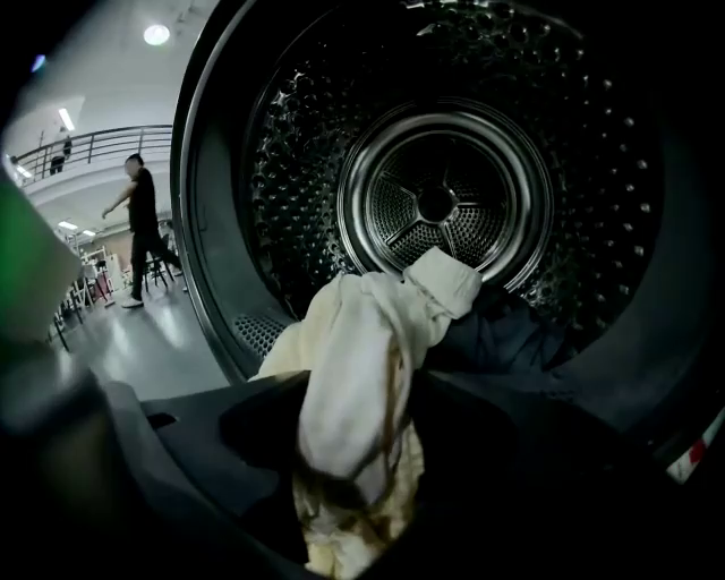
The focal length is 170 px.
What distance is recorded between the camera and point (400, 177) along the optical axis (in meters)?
0.425

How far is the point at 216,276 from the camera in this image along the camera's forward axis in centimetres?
15.8

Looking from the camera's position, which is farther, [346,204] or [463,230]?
[346,204]

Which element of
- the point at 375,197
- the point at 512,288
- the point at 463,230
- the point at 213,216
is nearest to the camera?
the point at 213,216

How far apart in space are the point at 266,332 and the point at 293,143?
0.384 meters

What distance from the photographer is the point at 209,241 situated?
15.3cm

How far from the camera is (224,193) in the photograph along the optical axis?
0.533ft

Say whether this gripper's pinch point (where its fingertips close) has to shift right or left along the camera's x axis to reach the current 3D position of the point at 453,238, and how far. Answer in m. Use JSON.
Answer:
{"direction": "right", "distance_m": 0.249}

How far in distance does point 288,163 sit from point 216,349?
38.1 centimetres

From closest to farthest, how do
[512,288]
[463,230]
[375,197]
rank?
[512,288] → [463,230] → [375,197]

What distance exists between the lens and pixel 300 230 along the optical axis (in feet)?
1.310

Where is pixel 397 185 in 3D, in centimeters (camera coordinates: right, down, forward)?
(9.9, -29.2, 43.7)

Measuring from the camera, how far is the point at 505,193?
1.009ft

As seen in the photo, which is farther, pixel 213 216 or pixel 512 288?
pixel 512 288

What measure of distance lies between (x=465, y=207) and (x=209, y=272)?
517 millimetres

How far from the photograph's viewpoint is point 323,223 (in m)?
0.463

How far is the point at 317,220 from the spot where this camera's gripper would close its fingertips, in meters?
0.430

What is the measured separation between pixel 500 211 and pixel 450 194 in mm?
132

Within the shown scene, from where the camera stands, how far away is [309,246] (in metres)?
0.427

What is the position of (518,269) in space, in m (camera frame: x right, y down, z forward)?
(0.370, -0.045, 0.319)

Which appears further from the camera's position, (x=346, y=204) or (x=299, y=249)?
(x=346, y=204)

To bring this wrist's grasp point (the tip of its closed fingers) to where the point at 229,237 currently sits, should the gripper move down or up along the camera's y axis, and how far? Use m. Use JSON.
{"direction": "up", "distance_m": 0.117}

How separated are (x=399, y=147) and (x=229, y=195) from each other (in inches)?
17.73

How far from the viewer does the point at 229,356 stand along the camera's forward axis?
160mm

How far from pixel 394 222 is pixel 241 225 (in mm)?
395

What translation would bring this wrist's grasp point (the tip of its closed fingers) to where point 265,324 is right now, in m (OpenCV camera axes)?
(-0.100, -0.012, 0.065)

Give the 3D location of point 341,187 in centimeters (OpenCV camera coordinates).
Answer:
(-6.2, -30.1, 46.4)
